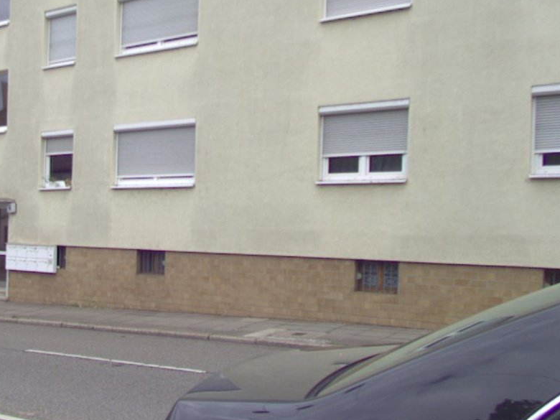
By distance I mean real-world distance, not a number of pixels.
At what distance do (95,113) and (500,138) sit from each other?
8.51 metres

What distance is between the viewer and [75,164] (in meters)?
16.3

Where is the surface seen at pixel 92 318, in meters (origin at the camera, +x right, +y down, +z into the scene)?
(-3.84, 2.20, 14.43)

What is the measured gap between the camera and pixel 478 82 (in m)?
12.5

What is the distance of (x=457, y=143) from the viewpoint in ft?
41.4

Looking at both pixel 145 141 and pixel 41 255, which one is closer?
pixel 145 141

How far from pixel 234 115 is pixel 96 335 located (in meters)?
5.09

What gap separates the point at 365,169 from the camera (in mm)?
13448

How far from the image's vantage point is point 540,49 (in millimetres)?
12166

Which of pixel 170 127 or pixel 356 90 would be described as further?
pixel 170 127

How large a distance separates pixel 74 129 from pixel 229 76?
4248 millimetres

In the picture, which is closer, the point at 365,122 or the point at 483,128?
the point at 483,128

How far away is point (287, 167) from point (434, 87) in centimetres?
287

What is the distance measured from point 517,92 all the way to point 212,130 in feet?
18.1

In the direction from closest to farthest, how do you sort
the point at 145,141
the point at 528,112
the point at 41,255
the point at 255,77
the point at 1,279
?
the point at 528,112, the point at 255,77, the point at 145,141, the point at 41,255, the point at 1,279

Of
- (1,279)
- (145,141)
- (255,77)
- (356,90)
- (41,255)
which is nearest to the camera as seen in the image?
(356,90)

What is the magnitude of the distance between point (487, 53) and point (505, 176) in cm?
193

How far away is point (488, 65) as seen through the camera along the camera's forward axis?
40.9 feet

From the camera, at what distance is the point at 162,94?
50.1ft

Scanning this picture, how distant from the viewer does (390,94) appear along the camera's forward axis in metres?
13.1

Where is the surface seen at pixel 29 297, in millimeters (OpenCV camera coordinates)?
(-6146, 2108, 16906)

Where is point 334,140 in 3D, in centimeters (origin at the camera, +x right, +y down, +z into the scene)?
(93, -123, 1369)

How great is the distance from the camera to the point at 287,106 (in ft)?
45.9
